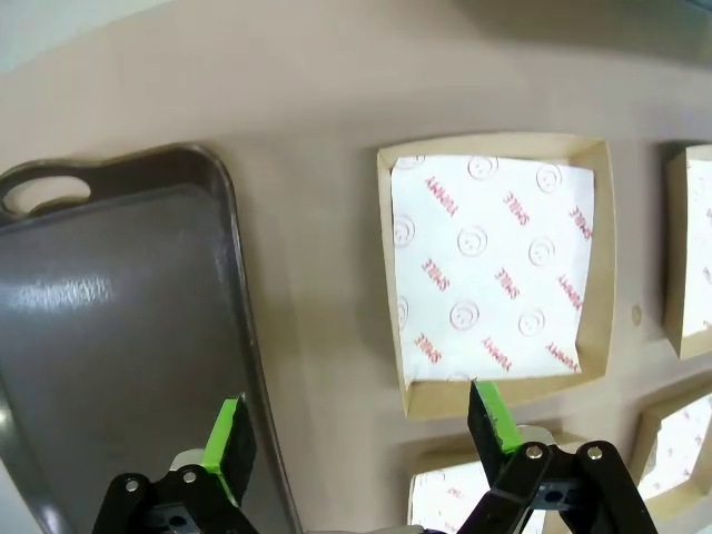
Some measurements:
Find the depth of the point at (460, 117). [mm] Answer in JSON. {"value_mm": 211}
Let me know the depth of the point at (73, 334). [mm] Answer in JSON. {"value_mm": 232}
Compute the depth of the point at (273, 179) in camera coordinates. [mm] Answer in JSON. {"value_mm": 216}
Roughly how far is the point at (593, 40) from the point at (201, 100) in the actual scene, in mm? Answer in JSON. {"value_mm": 251}
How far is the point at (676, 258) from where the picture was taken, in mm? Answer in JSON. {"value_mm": 211}
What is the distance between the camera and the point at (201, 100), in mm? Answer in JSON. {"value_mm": 207}
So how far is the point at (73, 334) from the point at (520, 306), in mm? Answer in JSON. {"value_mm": 299}
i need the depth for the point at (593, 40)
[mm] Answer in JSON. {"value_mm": 200}
